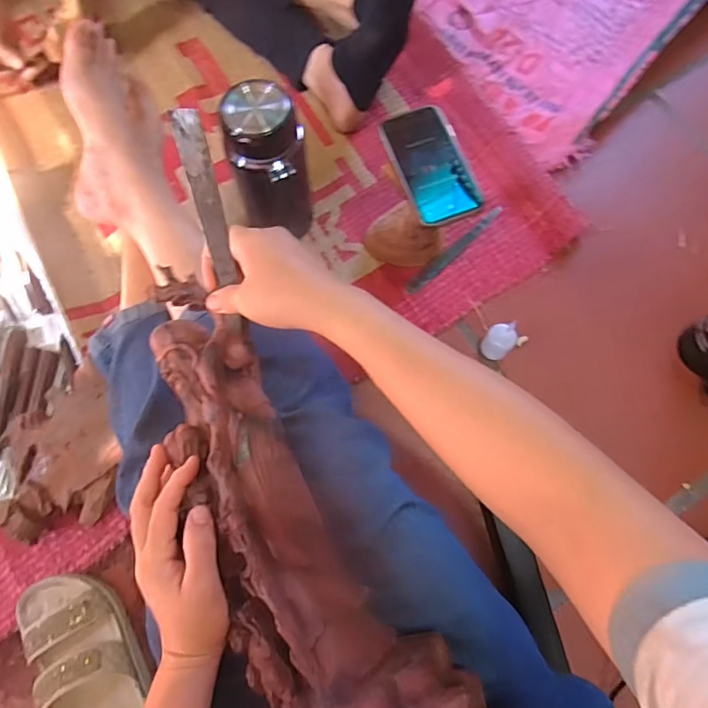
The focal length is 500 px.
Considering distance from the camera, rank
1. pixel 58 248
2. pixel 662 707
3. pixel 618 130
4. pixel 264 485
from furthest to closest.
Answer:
pixel 618 130, pixel 58 248, pixel 264 485, pixel 662 707

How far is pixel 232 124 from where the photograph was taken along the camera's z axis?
1.813ft

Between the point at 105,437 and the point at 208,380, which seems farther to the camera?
the point at 105,437

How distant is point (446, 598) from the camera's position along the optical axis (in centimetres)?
40.7

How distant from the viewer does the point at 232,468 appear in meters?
0.389

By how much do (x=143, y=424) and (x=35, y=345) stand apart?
12.35 inches

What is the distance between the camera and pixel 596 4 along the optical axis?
0.871 meters

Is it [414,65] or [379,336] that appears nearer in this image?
[379,336]

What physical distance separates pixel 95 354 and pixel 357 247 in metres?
0.373

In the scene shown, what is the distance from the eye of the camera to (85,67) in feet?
1.690

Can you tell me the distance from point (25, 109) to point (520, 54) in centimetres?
80.6

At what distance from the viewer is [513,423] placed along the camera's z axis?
0.314 meters

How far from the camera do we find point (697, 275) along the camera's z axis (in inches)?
28.20

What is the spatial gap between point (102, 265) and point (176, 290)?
0.386 meters

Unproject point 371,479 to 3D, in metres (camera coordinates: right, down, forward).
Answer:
(0.015, 0.108, 0.426)

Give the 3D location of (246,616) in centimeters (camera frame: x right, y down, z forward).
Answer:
(-7.7, 18.8, 35.7)

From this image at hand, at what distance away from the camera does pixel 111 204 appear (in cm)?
54.1

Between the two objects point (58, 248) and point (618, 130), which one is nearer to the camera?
point (58, 248)

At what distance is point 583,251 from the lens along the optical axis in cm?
78.1

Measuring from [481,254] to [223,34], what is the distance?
585mm

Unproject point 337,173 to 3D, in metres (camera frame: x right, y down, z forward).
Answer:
(-0.025, -0.279, 0.768)

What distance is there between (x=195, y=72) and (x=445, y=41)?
0.423 m

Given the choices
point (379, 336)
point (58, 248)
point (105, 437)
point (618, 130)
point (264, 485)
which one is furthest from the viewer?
point (618, 130)
